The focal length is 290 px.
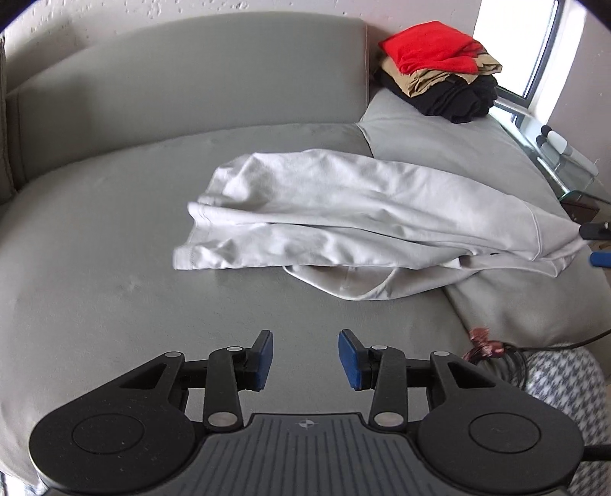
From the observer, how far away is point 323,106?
1.641 feet

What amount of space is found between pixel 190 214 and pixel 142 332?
162mm

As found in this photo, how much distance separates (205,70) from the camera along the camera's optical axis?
1.375 feet

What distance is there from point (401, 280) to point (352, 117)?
0.402 m

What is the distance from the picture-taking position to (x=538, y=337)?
0.223 metres

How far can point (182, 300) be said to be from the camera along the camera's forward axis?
0.820ft

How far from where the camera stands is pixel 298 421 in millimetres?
59

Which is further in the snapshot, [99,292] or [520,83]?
[520,83]

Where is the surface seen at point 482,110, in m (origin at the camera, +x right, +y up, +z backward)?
(0.331, 0.314, -0.419)

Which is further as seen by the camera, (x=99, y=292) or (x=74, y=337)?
(x=99, y=292)

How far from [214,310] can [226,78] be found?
451mm

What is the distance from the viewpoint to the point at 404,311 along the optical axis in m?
0.261

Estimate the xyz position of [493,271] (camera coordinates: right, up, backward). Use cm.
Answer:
(20.5, 0.0, -27.8)

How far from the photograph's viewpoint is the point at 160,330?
227 millimetres

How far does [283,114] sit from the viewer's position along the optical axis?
1.622 ft

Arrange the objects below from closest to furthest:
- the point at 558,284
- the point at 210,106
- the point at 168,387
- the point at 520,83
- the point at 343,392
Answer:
the point at 168,387 → the point at 343,392 → the point at 558,284 → the point at 210,106 → the point at 520,83

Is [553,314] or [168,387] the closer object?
[168,387]

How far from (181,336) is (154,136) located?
0.445 metres

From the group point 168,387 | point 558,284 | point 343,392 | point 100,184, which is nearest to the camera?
point 168,387

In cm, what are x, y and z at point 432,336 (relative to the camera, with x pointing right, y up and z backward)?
(11.2, -6.1, -24.6)

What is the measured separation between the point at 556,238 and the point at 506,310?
119 millimetres

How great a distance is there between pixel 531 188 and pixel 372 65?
0.437 m

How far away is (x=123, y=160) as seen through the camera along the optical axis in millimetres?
407
